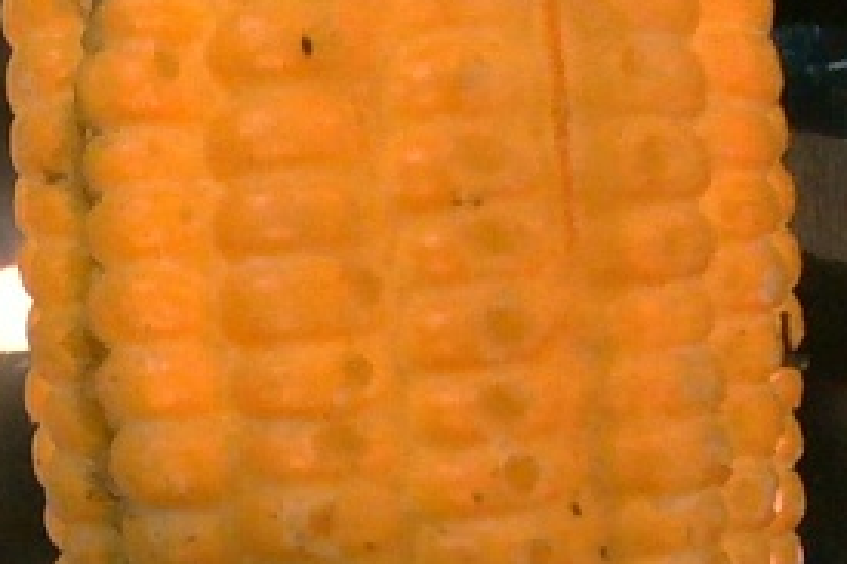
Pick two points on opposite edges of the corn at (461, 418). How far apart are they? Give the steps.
Actual size ≈ 4.4 cm
Edges: (37, 424), (789, 414)
Size in the image = sqrt((789 - 37)^2 + (424 - 414)^2) = 752 px
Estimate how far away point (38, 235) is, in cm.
7.2
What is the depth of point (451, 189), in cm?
6.0
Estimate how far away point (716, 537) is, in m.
0.07
